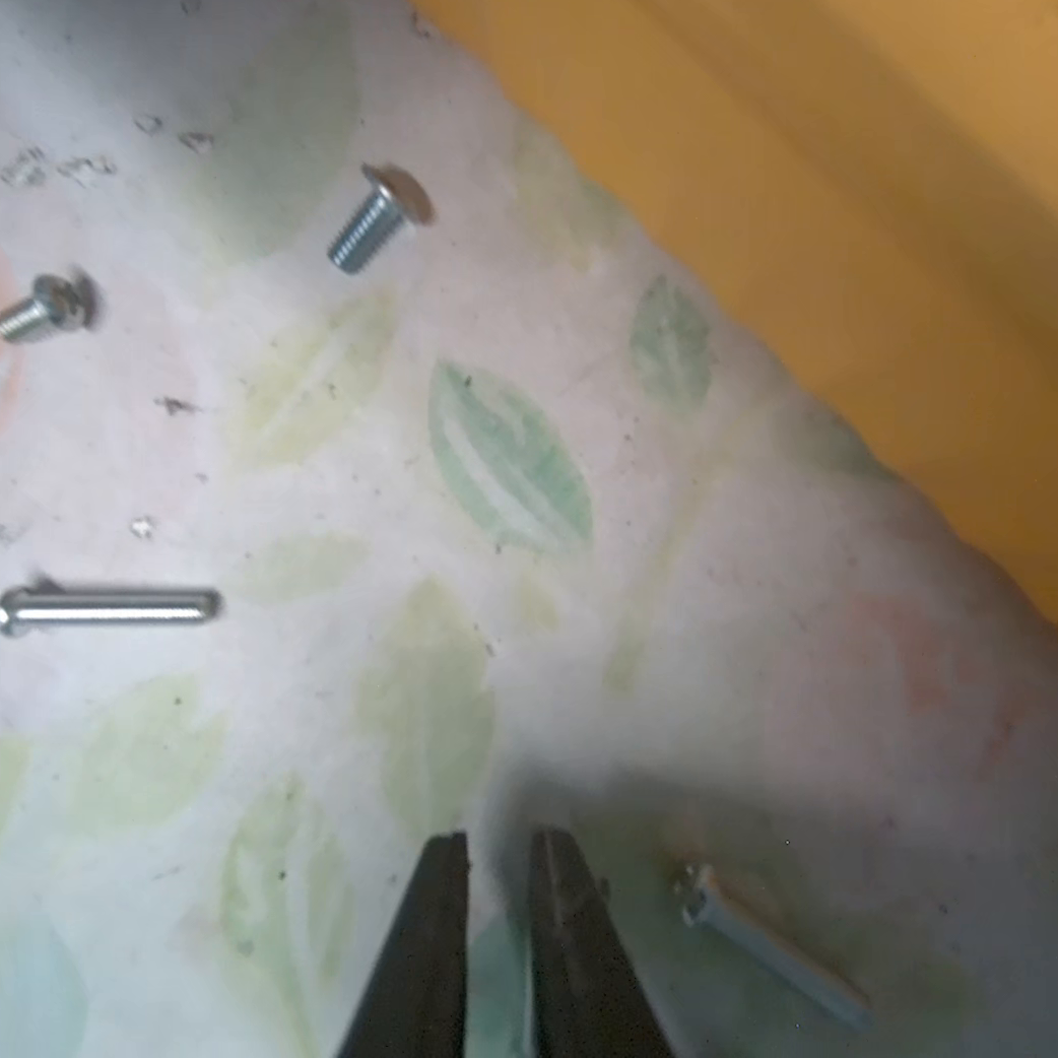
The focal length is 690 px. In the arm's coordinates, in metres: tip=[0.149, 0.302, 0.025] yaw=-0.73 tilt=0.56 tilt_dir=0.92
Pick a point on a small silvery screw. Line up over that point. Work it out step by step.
Small silvery screw: at (401, 201)
Going straight down, the gripper lands at: (490, 818)
Error right in the image ≈ -0.015 m
Error up in the image ≈ 0.095 m
Image right, in the arm's axes = (cos(yaw), sin(yaw)) = (cos(-0.73), sin(-0.73)) = (0.745, -0.667)
Image up, in the arm's axes = (-sin(yaw), cos(yaw)) = (0.667, 0.745)
Move = error right × image right + error up × image up = -0.015 × (0.745, -0.667) + 0.095 × (0.667, 0.745) = (0.052, 0.081) m
Target = tip + move = (0.149, 0.302) + (0.052, 0.081) = (0.201, 0.383) m
Length of the move = √(0.052² + 0.081²) = 0.096 m
Lined up to begin with (within 0.02 m)? 0.096 ≥ 0.02, so no
